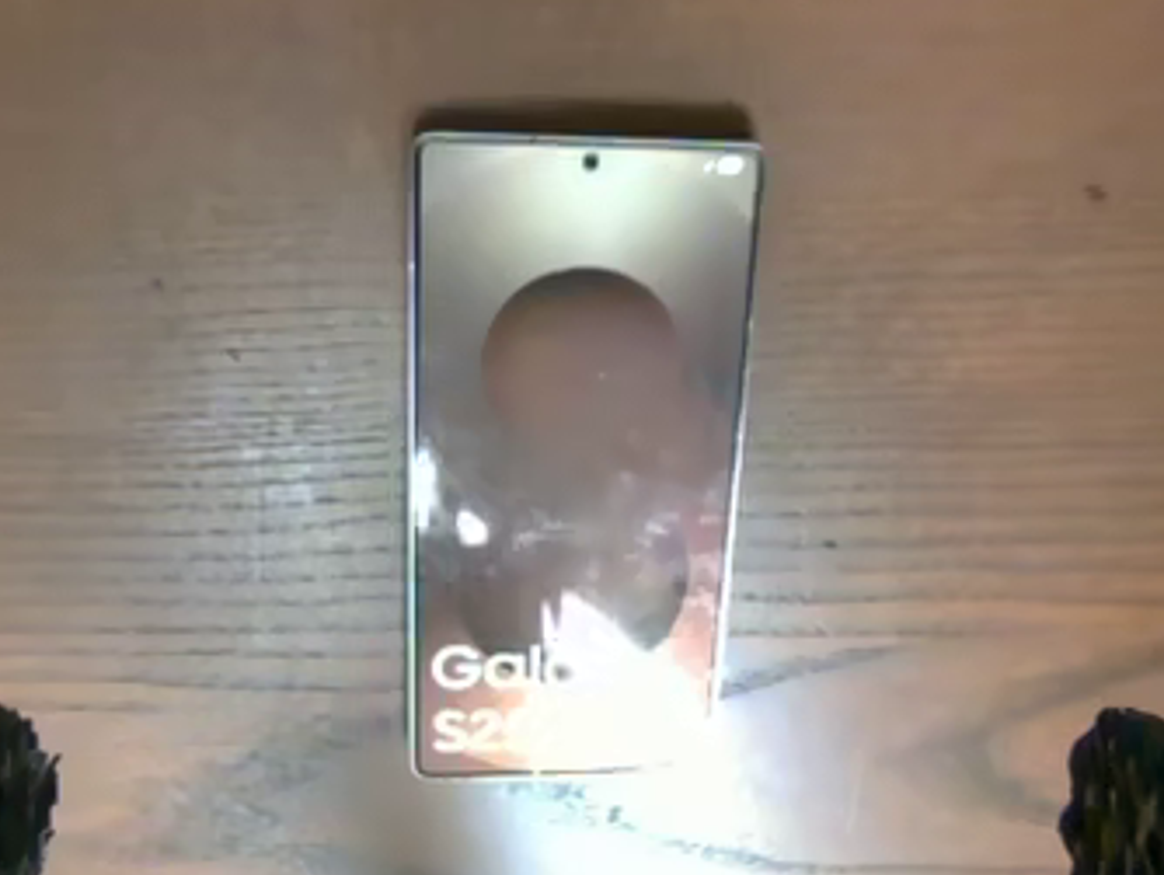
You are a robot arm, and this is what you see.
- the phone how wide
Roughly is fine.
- Roughly 8 centimeters
